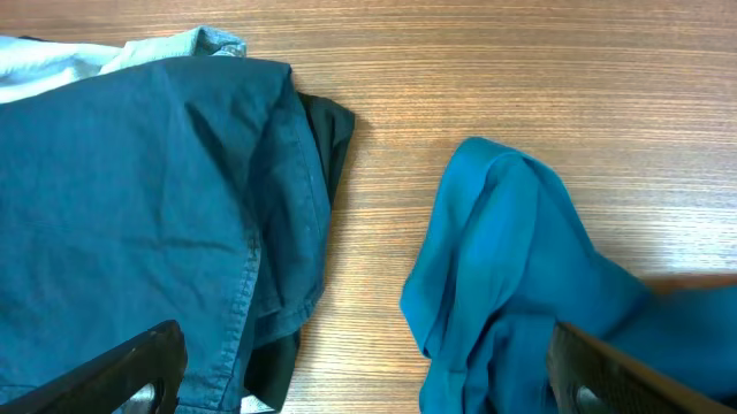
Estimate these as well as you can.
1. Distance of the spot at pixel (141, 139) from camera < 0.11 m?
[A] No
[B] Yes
A
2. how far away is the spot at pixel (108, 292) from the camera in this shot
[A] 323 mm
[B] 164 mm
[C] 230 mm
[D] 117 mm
C
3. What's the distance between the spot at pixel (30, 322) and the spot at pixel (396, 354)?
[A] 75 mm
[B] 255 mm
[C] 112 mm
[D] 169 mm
B
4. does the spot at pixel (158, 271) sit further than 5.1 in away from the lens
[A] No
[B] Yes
B
